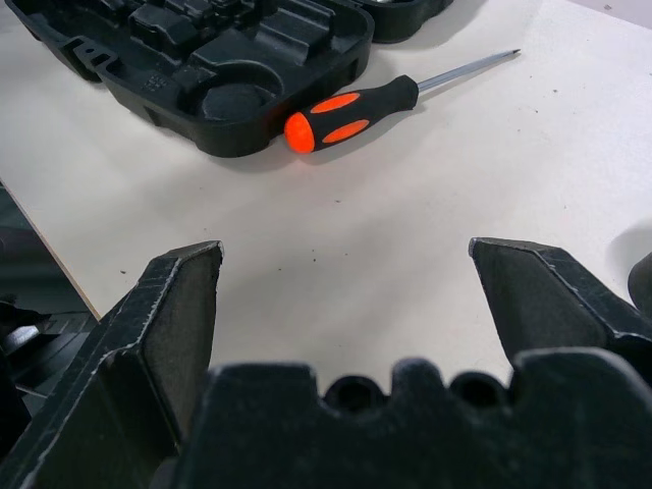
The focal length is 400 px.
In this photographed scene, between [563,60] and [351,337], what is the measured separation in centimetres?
25.0

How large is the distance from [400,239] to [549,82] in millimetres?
167

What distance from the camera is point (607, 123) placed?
240 millimetres

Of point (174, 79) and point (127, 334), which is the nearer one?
point (127, 334)

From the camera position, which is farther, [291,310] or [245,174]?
[245,174]

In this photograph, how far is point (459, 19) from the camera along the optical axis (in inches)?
11.96

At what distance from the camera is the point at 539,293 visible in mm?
74

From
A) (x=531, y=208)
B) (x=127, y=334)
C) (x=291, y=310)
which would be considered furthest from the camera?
(x=531, y=208)

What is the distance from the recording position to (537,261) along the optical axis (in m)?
0.074

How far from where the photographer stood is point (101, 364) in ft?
0.179

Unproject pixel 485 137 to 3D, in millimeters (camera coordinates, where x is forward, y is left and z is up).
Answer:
(235, -95, 61)

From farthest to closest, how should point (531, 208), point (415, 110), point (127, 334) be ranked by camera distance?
point (415, 110) → point (531, 208) → point (127, 334)

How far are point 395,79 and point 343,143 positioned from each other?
5.6cm

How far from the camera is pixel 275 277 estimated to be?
183 mm

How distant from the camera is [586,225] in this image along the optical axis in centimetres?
19.8

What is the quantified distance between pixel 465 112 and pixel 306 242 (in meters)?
0.135

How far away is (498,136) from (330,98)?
0.101 metres

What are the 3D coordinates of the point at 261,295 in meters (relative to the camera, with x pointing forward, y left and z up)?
(0.178, 0.027, -0.024)

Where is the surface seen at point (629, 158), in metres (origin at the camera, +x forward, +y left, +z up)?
(0.223, -0.171, 0.046)

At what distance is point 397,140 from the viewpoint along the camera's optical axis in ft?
0.768

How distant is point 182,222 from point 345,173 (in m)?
0.089

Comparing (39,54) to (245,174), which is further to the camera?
(39,54)

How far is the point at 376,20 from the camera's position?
28.0 cm
